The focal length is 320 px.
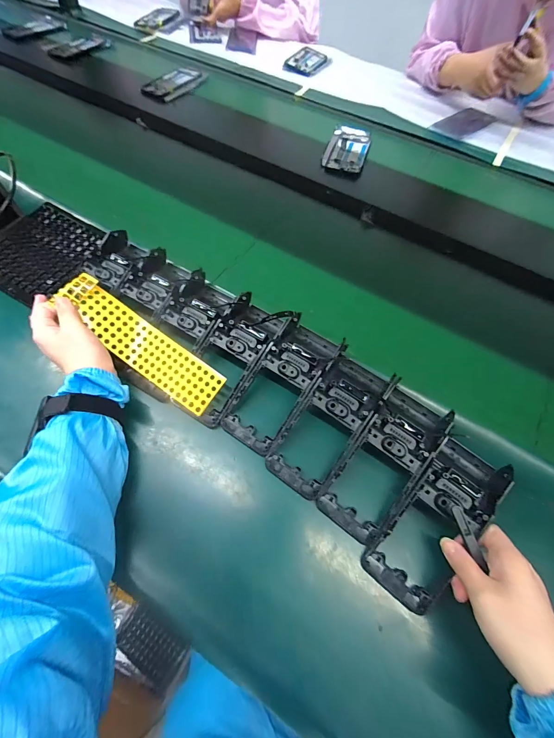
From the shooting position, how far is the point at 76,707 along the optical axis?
184 millimetres

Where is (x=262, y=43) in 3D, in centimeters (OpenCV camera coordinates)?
(-4.2, -96.1, 95.7)

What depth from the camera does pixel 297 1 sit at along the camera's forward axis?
3.191 ft

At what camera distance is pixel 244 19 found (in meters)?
0.952

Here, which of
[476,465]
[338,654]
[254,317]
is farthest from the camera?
[254,317]

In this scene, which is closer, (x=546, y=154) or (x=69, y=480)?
(x=69, y=480)

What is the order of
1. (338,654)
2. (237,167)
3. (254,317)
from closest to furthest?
(338,654), (254,317), (237,167)

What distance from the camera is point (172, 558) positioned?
339 millimetres

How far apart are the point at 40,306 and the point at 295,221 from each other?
0.533 metres

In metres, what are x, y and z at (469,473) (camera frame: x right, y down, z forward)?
(0.224, 0.122, 0.378)

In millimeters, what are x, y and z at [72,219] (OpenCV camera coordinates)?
(-334, -244, 529)

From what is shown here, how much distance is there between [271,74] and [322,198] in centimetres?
47.0

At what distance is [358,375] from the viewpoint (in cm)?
43.2

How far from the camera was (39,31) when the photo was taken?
92.9 cm

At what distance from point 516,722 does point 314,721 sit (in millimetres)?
160

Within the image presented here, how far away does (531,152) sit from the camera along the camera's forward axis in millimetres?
784

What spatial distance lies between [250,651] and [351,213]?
701 mm

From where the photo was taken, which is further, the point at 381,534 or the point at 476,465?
the point at 476,465

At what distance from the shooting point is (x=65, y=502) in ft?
0.884

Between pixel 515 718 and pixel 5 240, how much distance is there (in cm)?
80.0

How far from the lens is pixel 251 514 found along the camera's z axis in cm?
36.2

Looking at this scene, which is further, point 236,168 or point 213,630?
point 236,168

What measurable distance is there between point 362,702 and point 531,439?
43.2 centimetres
